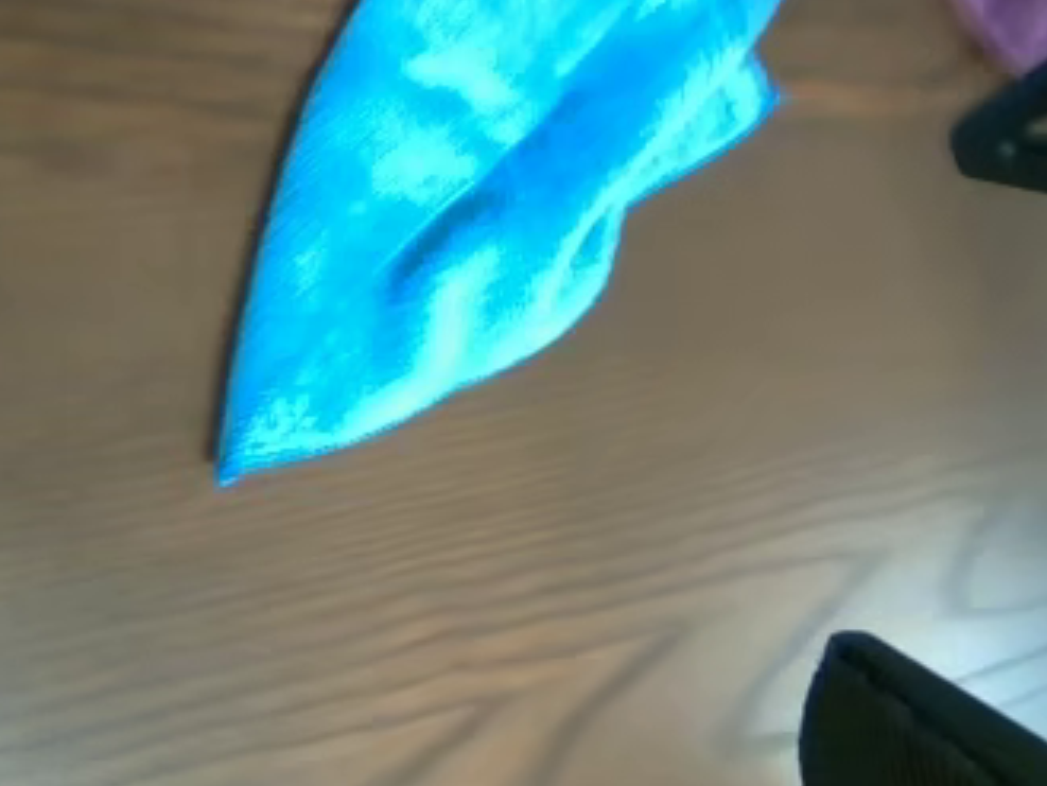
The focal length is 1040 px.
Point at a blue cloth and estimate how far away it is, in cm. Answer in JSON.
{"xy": [545, 77], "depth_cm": 33.9}
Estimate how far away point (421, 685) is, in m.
0.32
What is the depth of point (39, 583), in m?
0.27
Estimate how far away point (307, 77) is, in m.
0.32
